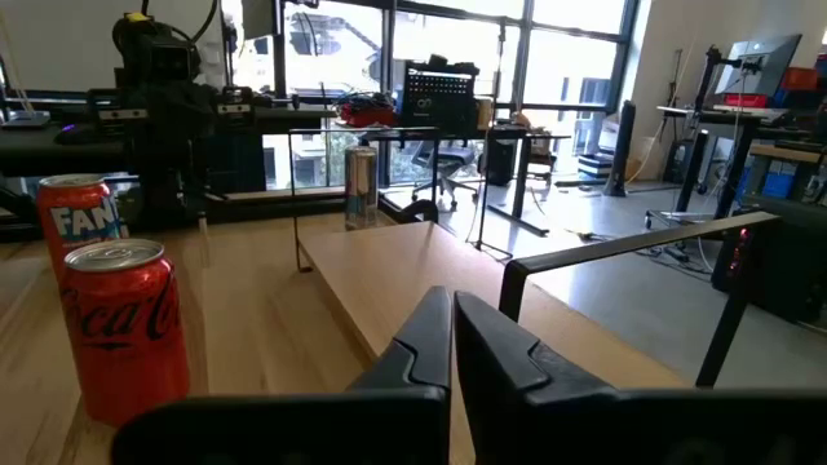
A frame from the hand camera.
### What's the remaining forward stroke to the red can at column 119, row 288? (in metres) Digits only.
0.140

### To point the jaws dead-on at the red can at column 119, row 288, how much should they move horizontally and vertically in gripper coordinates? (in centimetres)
left 20.3 and down 6.9

